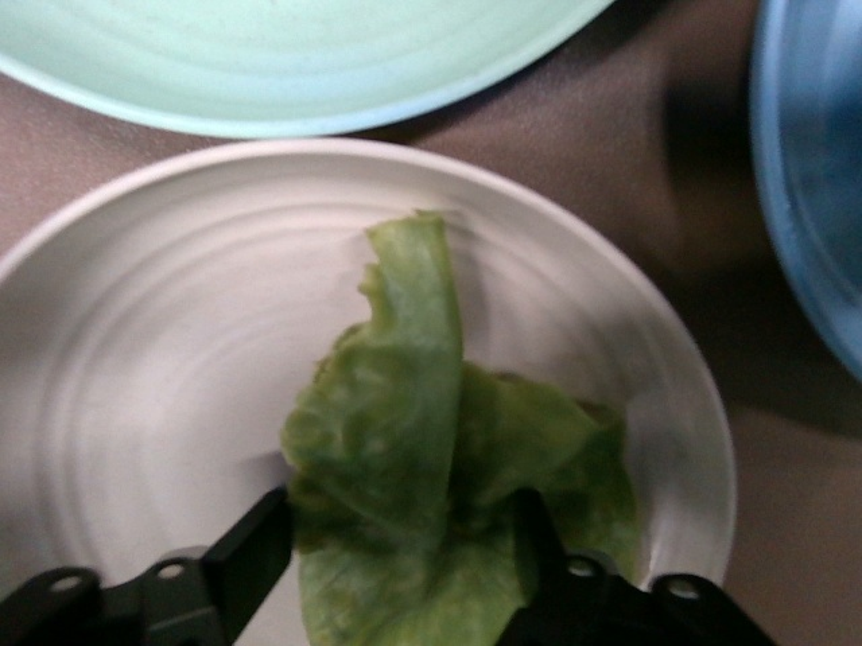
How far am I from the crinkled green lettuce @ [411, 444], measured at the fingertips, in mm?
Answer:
Estimated at 53 mm.
